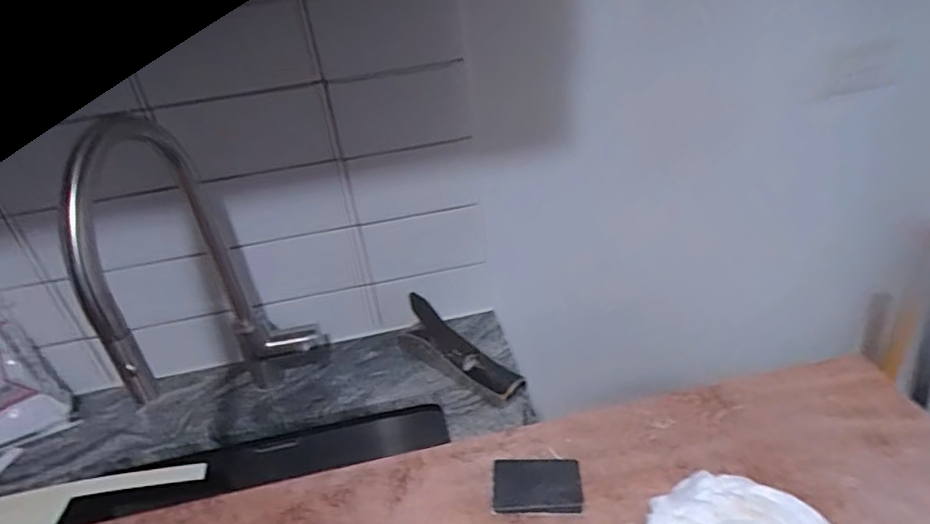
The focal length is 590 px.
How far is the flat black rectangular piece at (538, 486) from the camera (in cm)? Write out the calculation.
Edge pixels: (492, 486), (582, 486)
Physical span ~ 9.8 cm
Span in the image = 582 - 492 = 90 px
Depth = focal length * physical span / span in the image = 590 * 9.8 / 90 = 64.2 cm
